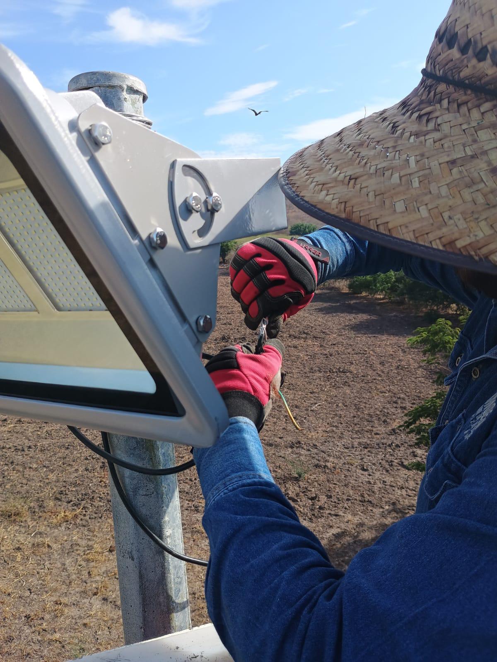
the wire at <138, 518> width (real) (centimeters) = 0.9
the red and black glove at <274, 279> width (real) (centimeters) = 12.2
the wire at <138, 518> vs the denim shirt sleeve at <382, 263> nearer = wire
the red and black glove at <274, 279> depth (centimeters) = 97.4
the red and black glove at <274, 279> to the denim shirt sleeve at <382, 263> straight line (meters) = 0.346
